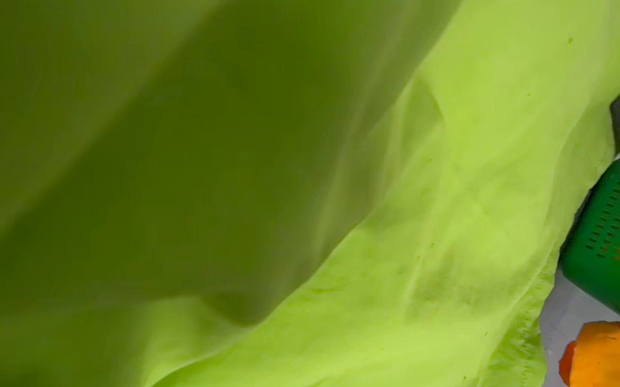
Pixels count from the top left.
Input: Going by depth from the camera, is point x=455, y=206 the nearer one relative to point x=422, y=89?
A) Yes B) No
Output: B
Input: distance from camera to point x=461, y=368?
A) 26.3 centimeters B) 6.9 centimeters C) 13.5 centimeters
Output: A
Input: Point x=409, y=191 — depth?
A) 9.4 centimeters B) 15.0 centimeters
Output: B
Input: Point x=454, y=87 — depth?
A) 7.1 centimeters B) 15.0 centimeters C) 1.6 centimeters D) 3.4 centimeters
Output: B
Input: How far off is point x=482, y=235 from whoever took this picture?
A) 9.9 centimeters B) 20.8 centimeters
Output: B
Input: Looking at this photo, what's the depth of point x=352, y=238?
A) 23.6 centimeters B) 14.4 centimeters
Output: B
